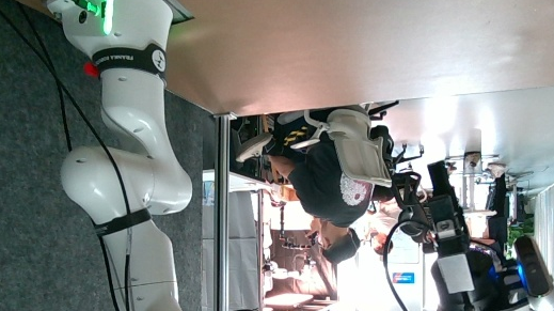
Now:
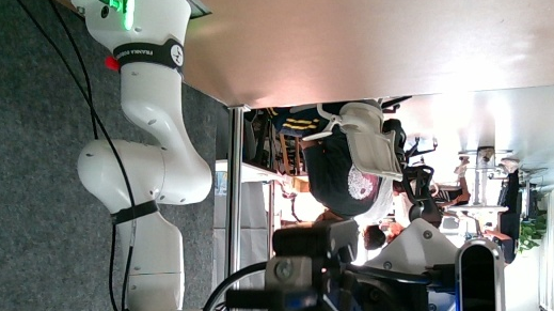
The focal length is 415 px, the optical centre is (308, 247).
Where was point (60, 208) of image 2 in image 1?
[40, 221]
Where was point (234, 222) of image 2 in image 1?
[222, 233]
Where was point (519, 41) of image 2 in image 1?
[505, 43]
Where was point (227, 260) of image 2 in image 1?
[217, 270]
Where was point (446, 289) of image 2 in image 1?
moved
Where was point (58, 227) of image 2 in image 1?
[38, 240]
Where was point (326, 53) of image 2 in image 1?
[312, 58]
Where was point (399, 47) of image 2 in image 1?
[386, 51]
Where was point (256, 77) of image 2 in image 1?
[242, 84]
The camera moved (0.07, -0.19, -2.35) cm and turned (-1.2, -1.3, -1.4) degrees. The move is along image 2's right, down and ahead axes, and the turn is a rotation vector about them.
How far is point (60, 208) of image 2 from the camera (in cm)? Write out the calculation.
In image 1: (40, 221)
Lens distortion: small
With the camera's turn undone = (40, 221) rotated by (1.2, 1.3, 1.4) degrees = (54, 206)
Disparity in x = 54 - 60 = -6 px, too small to triangulate
Estimated depth ≈ 90.4 cm
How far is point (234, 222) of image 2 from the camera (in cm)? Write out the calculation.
In image 1: (222, 233)
Lens distortion: small
With the camera's turn undone = (222, 233) rotated by (1.2, 1.3, 1.4) degrees = (232, 222)
Disparity in x = 232 - 234 = -2 px, too small to triangulate
Estimated depth ≈ 146.4 cm
